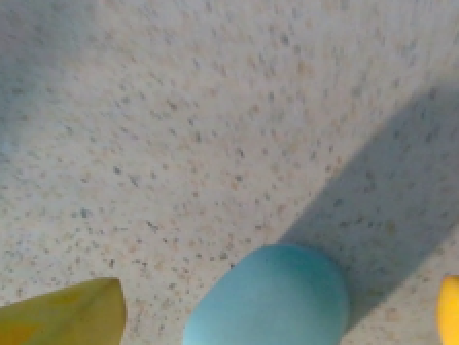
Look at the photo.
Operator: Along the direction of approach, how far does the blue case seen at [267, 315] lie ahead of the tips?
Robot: ~0.7 inches
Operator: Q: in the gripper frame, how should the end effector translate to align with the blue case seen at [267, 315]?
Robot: 0.1 inches left, 1.1 inches down
